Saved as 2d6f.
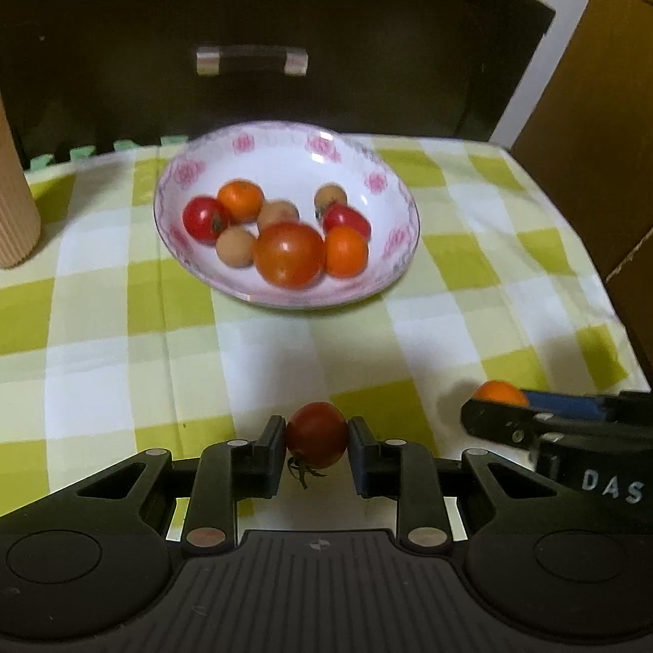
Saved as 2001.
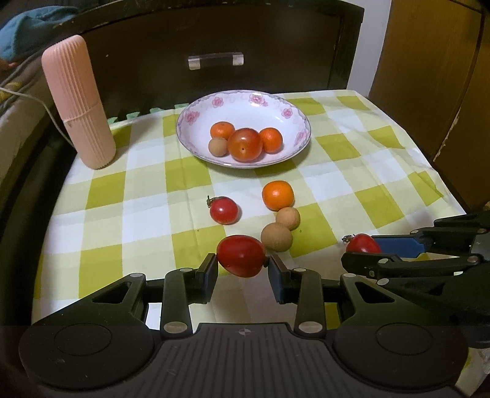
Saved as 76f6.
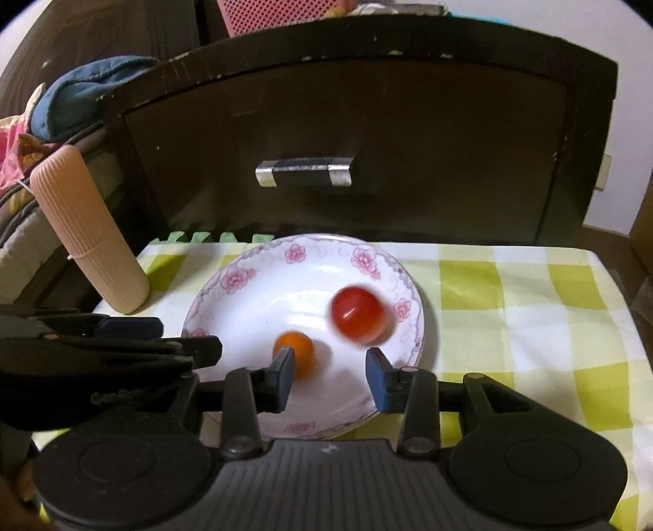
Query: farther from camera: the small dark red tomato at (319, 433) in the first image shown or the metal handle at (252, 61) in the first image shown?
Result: The metal handle.
